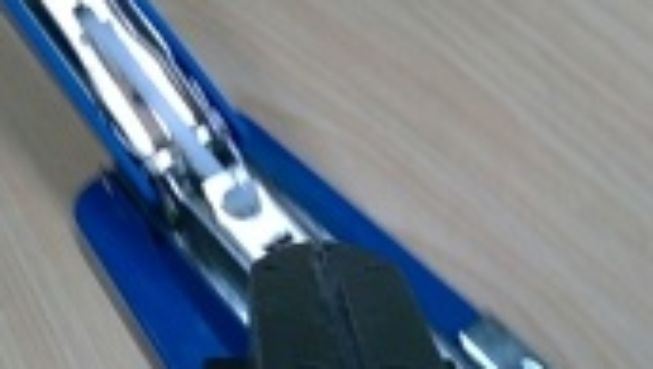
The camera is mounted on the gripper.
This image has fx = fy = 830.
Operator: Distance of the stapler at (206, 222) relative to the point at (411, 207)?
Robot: 5.5 cm
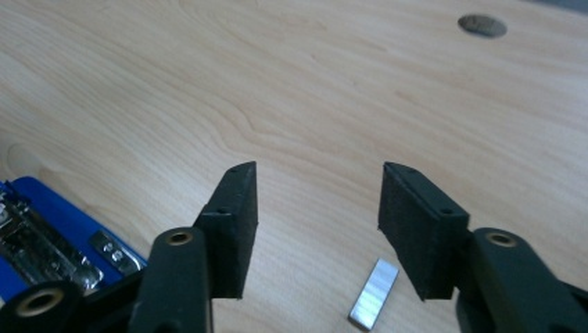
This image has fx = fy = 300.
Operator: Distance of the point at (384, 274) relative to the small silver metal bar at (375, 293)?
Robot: 1.2 cm
